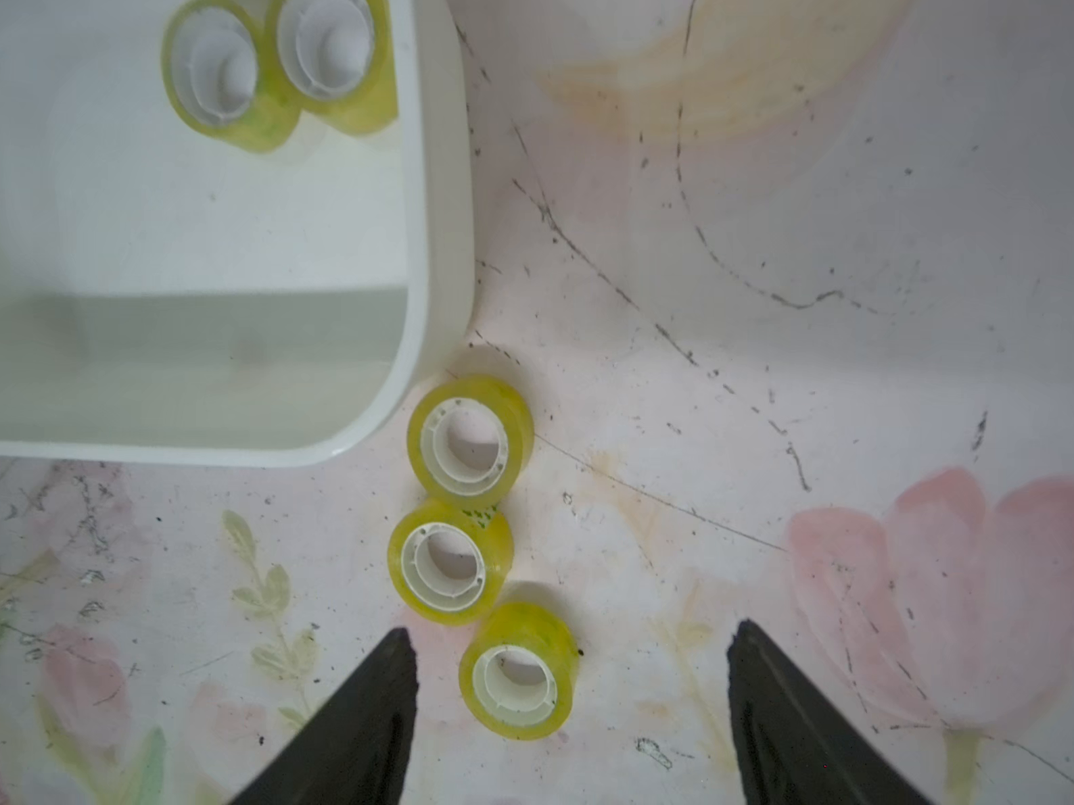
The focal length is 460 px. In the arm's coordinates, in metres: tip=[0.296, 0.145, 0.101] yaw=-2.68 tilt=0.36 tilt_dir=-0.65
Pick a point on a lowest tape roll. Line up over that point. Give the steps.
Lowest tape roll: pixel (522, 705)
Where the gripper would land: (606, 494)
Error right in the picture ≈ -0.033 m
Error up in the picture ≈ -0.087 m
Picture right, in the arm's axes = (cos(yaw), sin(yaw)) = (cos(-2.68), sin(-2.68)) = (-0.895, -0.445)
Picture up, in the arm's axes = (-sin(yaw), cos(yaw)) = (0.445, -0.895)
Move = error right · picture right + error up · picture up = -0.033 · (-0.895, -0.445) + (-0.087) · (0.445, -0.895) = (-0.009, 0.093) m
Target = tip + move = (0.296, 0.145) + (-0.009, 0.093) = (0.287, 0.238) m
Length of the move = √((-0.009)² + 0.093²) = 0.093 m
Lined up before the move (within 0.02 m)? 0.093 ≥ 0.02, so no
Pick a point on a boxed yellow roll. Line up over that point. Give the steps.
Boxed yellow roll: pixel (328, 32)
Where the gripper would land: (606, 494)
Error right in the picture ≈ -0.100 m
Error up in the picture ≈ 0.158 m
Picture right, in the arm's axes = (cos(yaw), sin(yaw)) = (cos(-2.68), sin(-2.68)) = (-0.895, -0.445)
Picture up, in the arm's axes = (-sin(yaw), cos(yaw)) = (0.445, -0.895)
Move = error right · picture right + error up · picture up = -0.100 · (-0.895, -0.445) + 0.158 · (0.445, -0.895) = (0.160, -0.097) m
Target = tip + move = (0.296, 0.145) + (0.160, -0.097) = (0.456, 0.048) m
Length of the move = √(0.160² + (-0.097)²) = 0.187 m
Lined up before the move (within 0.02 m)? 0.187 ≥ 0.02, so no
